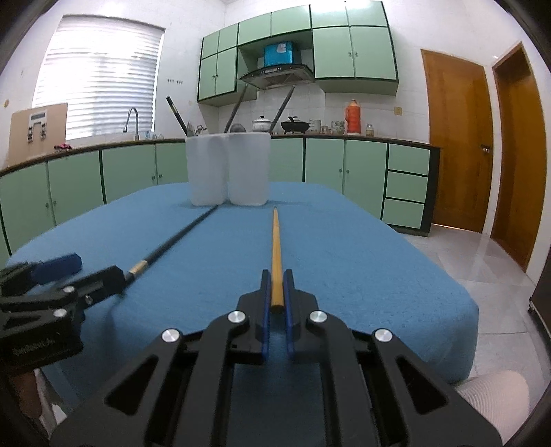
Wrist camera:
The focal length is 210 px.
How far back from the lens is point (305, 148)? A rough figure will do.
6 feet
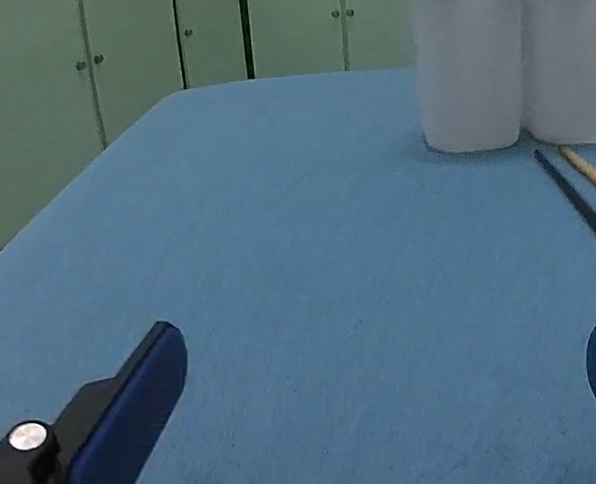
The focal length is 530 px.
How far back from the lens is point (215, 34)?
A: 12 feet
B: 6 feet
B: 6 feet
